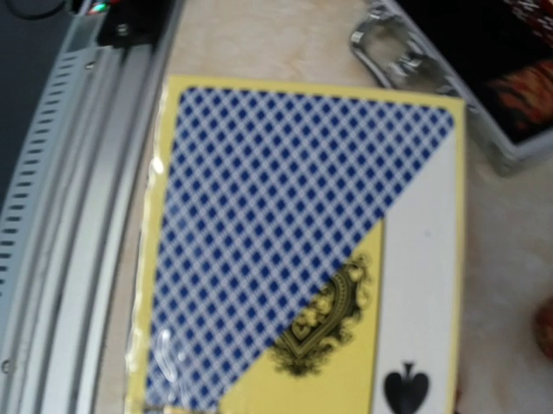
How far off is the spot at x=31, y=153 from whoever took this picture? (Unit: cm) Return JSON.
=> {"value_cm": 36.8}
how far is it the spot at x=429, y=314 to the spot at x=257, y=59
(Unit: cm) Return JSON.
=> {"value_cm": 31.6}
checking depth order, the spot at x=189, y=210 or the spot at x=257, y=59 nearer the camera? Return JSON.
=> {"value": "spot at x=189, y=210"}
Q: distance between the spot at x=31, y=153 and the spot at x=82, y=91? (Unit: cm) Return JSON.
=> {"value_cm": 7.4}
How much distance separates the camera from the spot at x=429, y=314? (Unit: cm) Return JSON.
=> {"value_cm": 7.8}
Distance between the spot at x=189, y=210 and the spot at x=513, y=290 please
(Unit: cm) Return JSON.
=> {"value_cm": 23.2}
Less than 60 centimeters from the camera: is that where the spot at x=85, y=350 is? Return JSON.
=> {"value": true}
Please tell me the depth of the spot at x=82, y=91 as seen from the camera. (Unit: cm) Return JSON.
=> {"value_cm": 38.3}
